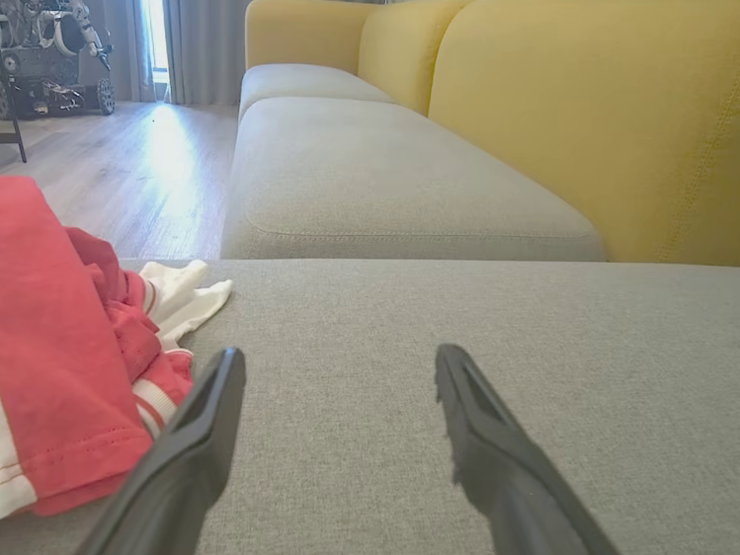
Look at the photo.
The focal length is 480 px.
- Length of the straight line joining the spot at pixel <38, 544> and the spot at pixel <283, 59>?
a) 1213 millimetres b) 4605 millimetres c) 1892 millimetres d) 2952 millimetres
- d
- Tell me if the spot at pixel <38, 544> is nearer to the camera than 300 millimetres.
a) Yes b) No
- a
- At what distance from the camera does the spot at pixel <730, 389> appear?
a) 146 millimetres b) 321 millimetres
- b
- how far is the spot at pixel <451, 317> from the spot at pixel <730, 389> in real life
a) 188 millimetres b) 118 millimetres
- a
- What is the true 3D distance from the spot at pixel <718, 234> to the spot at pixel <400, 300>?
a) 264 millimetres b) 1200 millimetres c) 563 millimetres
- c
